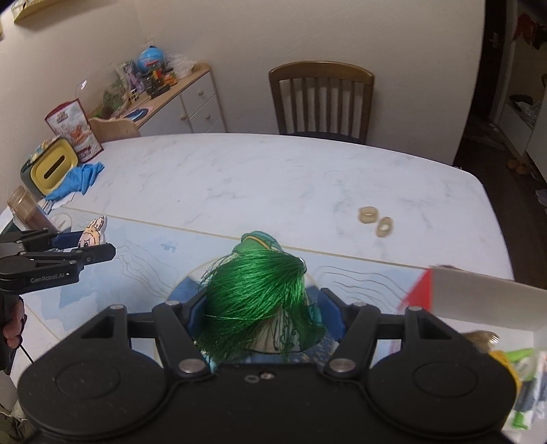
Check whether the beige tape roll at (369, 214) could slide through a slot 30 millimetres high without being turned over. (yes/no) yes
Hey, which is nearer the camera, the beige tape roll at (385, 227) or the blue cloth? the beige tape roll
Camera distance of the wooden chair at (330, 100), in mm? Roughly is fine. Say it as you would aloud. one thousand fifteen millimetres
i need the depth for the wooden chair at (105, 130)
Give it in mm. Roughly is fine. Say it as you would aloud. seven hundred twenty-six millimetres
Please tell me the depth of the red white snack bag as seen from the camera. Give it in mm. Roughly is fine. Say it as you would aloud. five hundred seventy-three millimetres
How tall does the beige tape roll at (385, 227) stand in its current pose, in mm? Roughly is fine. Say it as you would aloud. sixteen millimetres
